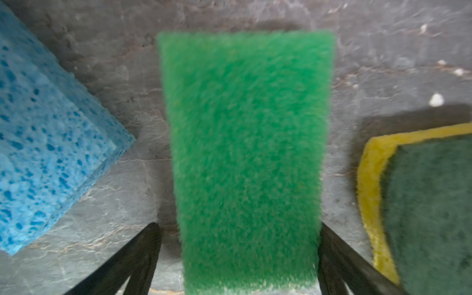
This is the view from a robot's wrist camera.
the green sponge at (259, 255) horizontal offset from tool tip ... Right 1.2 cm
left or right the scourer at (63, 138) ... Left
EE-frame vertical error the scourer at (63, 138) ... Up 5.7 cm
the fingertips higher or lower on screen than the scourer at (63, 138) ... Lower
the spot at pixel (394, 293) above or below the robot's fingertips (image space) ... Below
